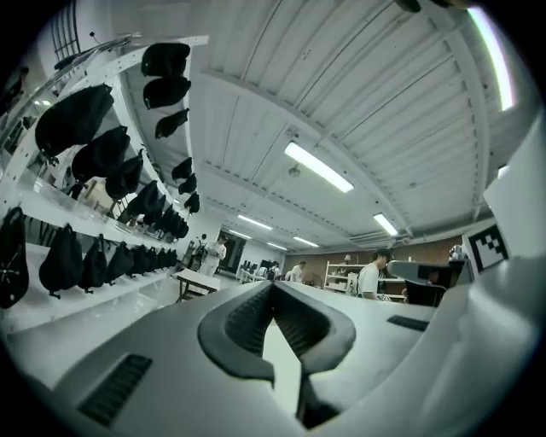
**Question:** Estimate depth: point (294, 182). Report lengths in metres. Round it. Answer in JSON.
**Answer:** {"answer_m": 2.57}

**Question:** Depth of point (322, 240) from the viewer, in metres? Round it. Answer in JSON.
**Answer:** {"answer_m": 5.05}

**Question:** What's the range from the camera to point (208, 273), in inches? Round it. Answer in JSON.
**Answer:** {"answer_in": 107}

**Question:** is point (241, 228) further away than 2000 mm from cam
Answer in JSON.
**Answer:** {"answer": true}

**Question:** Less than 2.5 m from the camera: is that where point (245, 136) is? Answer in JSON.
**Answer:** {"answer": true}

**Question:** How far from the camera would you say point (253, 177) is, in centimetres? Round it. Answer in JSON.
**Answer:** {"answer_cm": 279}

